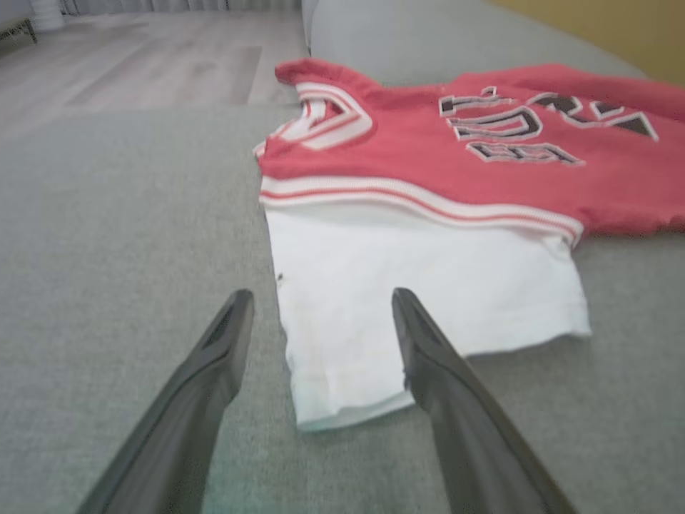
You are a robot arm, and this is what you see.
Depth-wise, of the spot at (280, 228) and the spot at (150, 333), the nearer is the spot at (150, 333).
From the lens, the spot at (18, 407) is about 11 cm away.
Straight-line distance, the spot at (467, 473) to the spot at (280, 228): 14 cm.
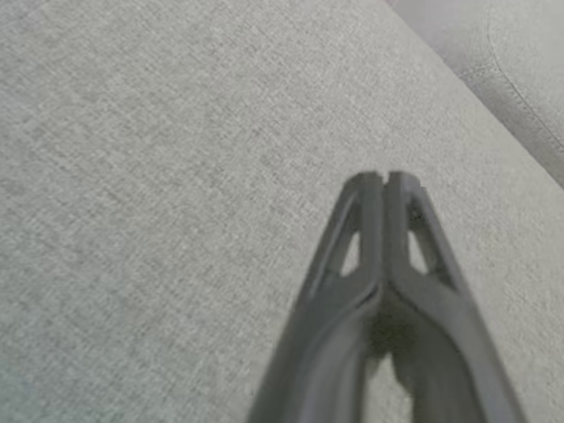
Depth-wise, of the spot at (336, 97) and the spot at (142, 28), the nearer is the spot at (142, 28).
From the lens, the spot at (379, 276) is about 8 cm away.
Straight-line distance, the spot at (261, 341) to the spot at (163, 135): 7 cm.
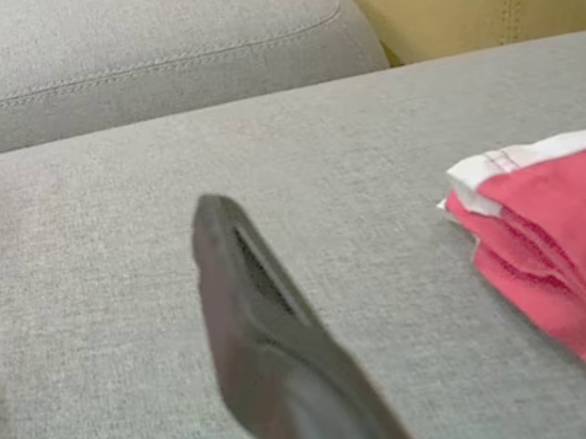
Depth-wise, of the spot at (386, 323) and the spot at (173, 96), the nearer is the spot at (386, 323).
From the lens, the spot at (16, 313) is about 24 cm away.
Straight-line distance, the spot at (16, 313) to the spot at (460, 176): 15 cm.
